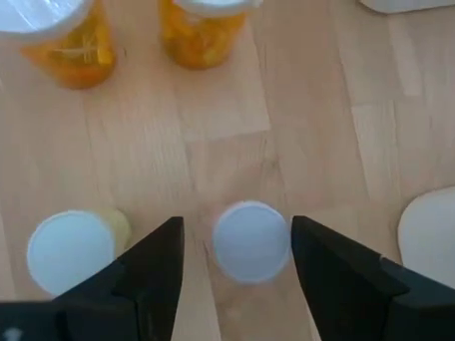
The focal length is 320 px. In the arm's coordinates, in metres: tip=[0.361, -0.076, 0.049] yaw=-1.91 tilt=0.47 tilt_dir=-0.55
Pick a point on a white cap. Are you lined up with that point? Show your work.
White cap: at (252, 240)
Spot straight below the gripper: (244, 234)
Error right in the image ~ 0.002 m
Error up in the image ~ -0.002 m
Image right, in the arm's axes = (cos(yaw), sin(yaw)) = (cos(-1.91), sin(-1.91)) = (-0.333, -0.943)
Image up, in the arm's axes = (-sin(yaw), cos(yaw)) = (0.943, -0.333)
Move = error right * image right + error up * image up = 0.002 * (-0.333, -0.943) + (-0.002) * (0.943, -0.333) = (-0.003, -0.001) m
Target = tip + move = (0.361, -0.076) + (-0.003, -0.001) = (0.358, -0.077) m
Distance to move = sqrt((-0.003)**2 + (-0.001)**2) = 0.003 m
Lined up (within 0.02 m)? 0.003 < 0.02, so yes
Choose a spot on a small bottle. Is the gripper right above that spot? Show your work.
Small bottle: at (202, 23)
Spot straight below the gripper: (244, 234)
Error right in the image ~ -0.014 m
Error up in the image ~ 0.078 m
Image right, in the arm's axes = (cos(yaw), sin(yaw)) = (cos(-1.91), sin(-1.91)) = (-0.333, -0.943)
Image up, in the arm's axes = (-sin(yaw), cos(yaw)) = (0.943, -0.333)
Move = error right * image right + error up * image up = -0.014 * (-0.333, -0.943) + 0.078 * (0.943, -0.333) = (0.078, -0.013) m
Target = tip + move = (0.361, -0.076) + (0.078, -0.013) = (0.439, -0.089) m
Distance to move = sqrt(0.078**2 + (-0.013)**2) = 0.079 m
Lined up (within 0.02 m)? 0.079 >= 0.02, so no
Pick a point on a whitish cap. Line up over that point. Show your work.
Whitish cap: at (30, 20)
Spot straight below the gripper: (244, 234)
Error right in the image ~ -0.068 m
Error up in the image ~ 0.065 m
Image right, in the arm's axes = (cos(yaw), sin(yaw)) = (cos(-1.91), sin(-1.91)) = (-0.333, -0.943)
Image up, in the arm's axes = (-sin(yaw), cos(yaw)) = (0.943, -0.333)
Move = error right * image right + error up * image up = -0.068 * (-0.333, -0.943) + 0.065 * (0.943, -0.333) = (0.084, 0.042) m
Target = tip + move = (0.361, -0.076) + (0.084, 0.042) = (0.445, -0.034) m
Distance to move = sqrt(0.084**2 + 0.042**2) = 0.094 m
Lined up already (within 0.02 m)? 0.094 >= 0.02, so no
